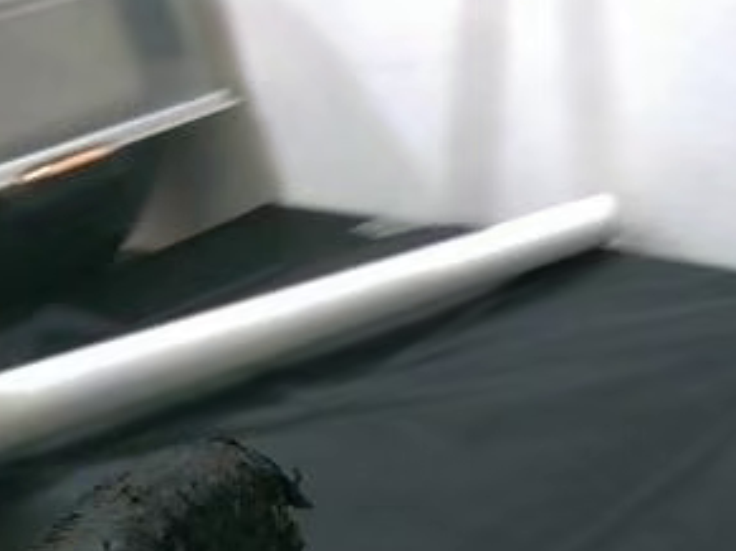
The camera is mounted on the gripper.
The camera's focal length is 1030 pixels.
Pixel (302, 115) is further than pixel (631, 473) by how much?
A) 0.977 metres
B) 0.536 metres
B
Tell me if pixel (170, 34) is nearer to the camera than 0.8 metres.
A) No
B) Yes
A
How far apart, point to point, are pixel (471, 155) and pixel (631, 473)?
A) 0.709 metres
B) 1.211 metres
C) 0.414 metres
C
Where along the depth axis is pixel (471, 155), counting from the camera?
A) 1.404 metres
B) 0.779 metres
B
Need depth of pixel (13, 446) from the camera.
A) 0.344 metres
B) 0.550 metres
B
Tell me the distance from the viewpoint to pixel (471, 544).
A) 0.382 metres
B) 0.133 metres
C) 0.225 metres
D) 0.078 metres
A
Check: pixel (613, 150) nearer than 0.5 metres to camera?
A) No
B) Yes
A
